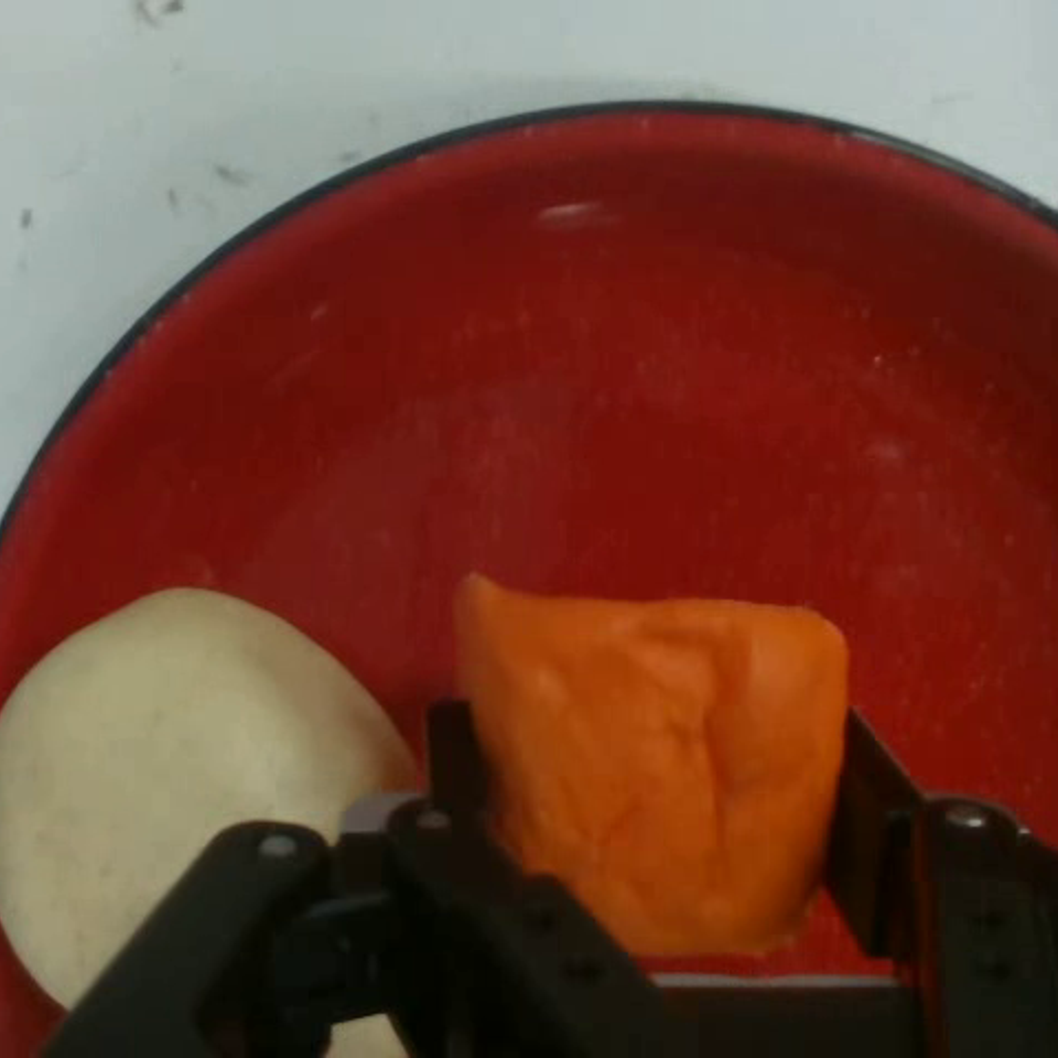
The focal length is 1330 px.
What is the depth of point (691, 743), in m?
0.156
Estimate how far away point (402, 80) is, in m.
0.278
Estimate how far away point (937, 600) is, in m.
0.249
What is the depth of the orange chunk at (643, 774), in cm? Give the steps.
Actual span ≈ 4.1 cm
Edges: (488, 760), (837, 793)
Apparent span = sqrt((837 - 488)^2 + (793 - 760)^2) = 351 px
Depth = focal length * actual span / apparent span = 1330 * 4.1 / 351 = 15.5 cm
